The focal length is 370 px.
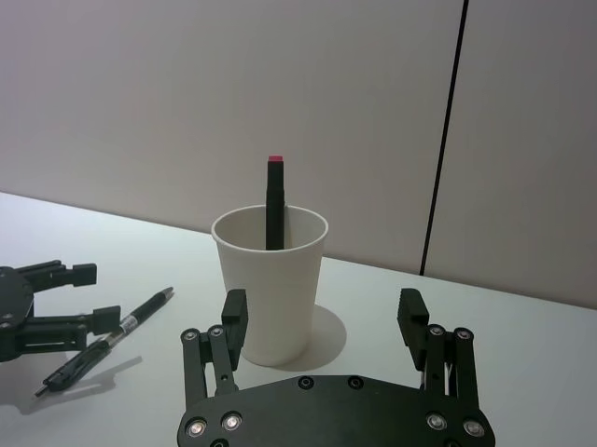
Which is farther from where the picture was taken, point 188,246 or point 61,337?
point 188,246

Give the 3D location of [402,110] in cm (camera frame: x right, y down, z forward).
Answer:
(10.3, -11.4, 36.8)

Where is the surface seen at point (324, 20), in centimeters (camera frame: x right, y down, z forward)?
(2.4, -20.3, 36.2)

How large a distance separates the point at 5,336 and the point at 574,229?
18.55 inches

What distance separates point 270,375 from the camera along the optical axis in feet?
0.94

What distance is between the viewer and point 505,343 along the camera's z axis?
0.32 meters

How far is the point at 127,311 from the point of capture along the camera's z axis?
359 mm

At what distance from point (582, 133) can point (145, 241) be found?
504 millimetres

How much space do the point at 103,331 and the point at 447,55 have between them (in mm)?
371

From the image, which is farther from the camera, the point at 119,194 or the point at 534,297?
the point at 119,194

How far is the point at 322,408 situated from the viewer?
0.349 ft

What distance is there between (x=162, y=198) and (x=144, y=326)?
244 mm

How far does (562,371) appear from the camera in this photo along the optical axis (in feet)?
0.96

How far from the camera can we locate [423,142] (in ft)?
1.22

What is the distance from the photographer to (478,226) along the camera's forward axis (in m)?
0.39

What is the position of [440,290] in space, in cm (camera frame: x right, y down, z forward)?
(15.4, 7.3, 40.1)

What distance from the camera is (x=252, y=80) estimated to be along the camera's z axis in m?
0.41

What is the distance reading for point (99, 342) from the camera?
0.31 m

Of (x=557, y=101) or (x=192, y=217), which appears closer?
(x=557, y=101)

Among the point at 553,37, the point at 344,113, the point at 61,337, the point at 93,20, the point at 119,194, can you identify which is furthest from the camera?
the point at 119,194

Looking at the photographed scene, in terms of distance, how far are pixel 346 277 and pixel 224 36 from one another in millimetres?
304

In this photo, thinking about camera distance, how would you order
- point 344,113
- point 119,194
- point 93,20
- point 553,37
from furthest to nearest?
point 119,194 > point 93,20 > point 344,113 > point 553,37

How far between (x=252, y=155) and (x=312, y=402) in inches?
14.78
